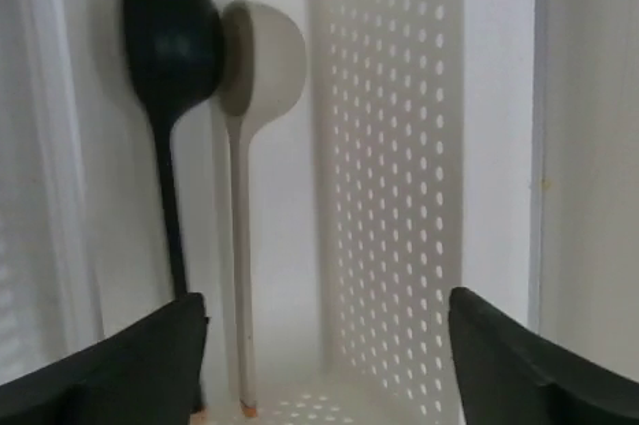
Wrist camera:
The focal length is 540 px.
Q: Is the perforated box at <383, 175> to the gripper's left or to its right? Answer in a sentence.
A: The perforated box at <383, 175> lies to the gripper's right.
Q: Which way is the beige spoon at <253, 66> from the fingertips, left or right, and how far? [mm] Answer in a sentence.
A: The lateral move that lines the hand up with the beige spoon at <253, 66> is 29 millimeters to the left.
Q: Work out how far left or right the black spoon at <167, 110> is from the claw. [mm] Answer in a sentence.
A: The sideways correction needed to align the end effector with the black spoon at <167, 110> is 63 millimeters to the left.
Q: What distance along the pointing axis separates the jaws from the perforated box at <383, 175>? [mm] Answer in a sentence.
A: Measured along the approach axis, the fingertips are short of the perforated box at <383, 175> by 77 millimeters.
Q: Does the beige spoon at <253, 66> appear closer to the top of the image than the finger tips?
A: Yes.
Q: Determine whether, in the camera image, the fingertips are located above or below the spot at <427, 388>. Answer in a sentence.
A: In the camera image, the fingertips are above the spot at <427, 388>.
